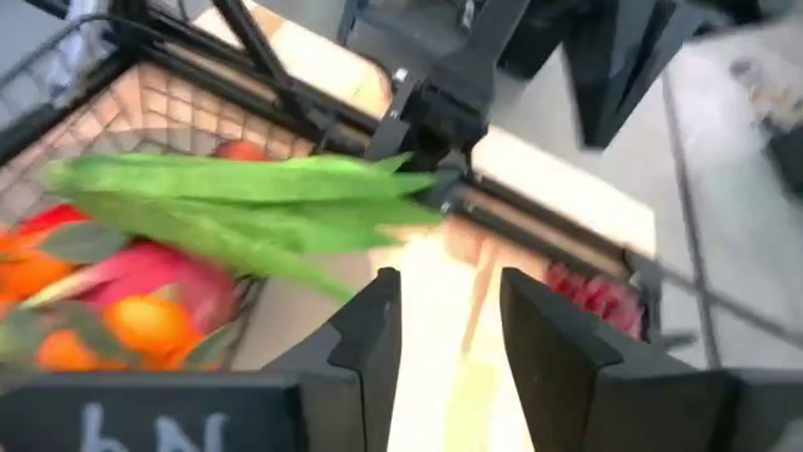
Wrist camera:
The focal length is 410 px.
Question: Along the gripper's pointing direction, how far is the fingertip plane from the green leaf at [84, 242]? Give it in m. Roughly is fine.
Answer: 0.16 m from the fingertips.

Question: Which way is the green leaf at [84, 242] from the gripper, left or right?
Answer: It's left for the green leaf at [84, 242].

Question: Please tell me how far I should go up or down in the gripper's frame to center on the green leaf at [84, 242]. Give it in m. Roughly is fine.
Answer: Move the gripper 0.05 m down.

